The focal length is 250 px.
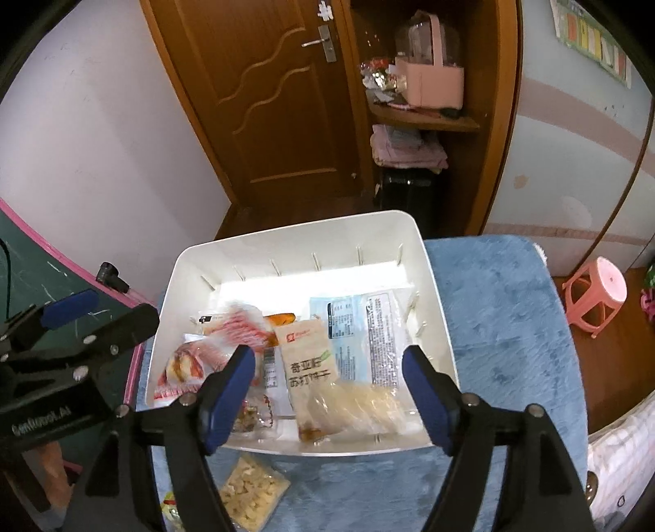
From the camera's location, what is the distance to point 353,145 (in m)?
1.166

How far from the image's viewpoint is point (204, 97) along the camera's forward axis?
2.956ft

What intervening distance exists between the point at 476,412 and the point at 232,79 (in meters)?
1.369

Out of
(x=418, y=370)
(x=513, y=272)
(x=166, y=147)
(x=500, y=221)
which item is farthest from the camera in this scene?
(x=166, y=147)

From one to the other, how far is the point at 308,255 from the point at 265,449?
0.238m

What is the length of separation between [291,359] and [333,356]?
1.84 inches

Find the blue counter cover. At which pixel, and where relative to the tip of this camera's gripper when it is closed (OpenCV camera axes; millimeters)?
(504, 327), offset (222, 22, 127)

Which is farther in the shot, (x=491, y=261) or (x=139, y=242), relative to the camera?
(x=139, y=242)

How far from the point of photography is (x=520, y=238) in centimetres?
31.9

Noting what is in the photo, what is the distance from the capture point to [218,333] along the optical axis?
0.833 feet

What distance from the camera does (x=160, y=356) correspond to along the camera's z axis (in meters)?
0.237

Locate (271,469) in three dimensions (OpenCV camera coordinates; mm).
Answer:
(-61, 201, 209)

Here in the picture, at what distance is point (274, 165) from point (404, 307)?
129.8 cm

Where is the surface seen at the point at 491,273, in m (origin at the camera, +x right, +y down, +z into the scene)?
(0.229, -0.011, 0.299)

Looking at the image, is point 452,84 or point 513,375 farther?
point 452,84

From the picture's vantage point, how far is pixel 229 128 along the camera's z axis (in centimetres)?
107.7

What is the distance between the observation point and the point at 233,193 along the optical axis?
1469 mm

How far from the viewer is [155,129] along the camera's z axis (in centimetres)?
77.8
